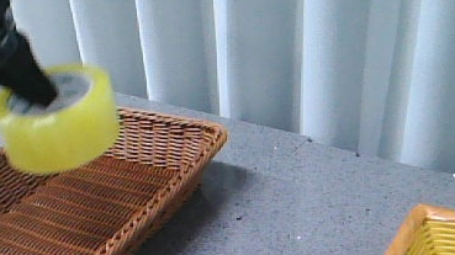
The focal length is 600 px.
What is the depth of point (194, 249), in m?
0.615
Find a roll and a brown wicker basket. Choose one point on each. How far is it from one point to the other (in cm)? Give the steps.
Roll: pixel (51, 139), depth ~ 53.3 cm
Brown wicker basket: pixel (1, 240), depth ~ 64.1 cm
Gap across the image ~ 12.1 cm
Depth gap = 64.1 - 53.3 = 10.8 cm
Distance = sqrt(gap across the image**2 + depth gap**2) = sqrt(12.1**2 + 10.8**2) = 16.2 cm
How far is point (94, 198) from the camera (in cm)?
68.9
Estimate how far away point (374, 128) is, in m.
0.745
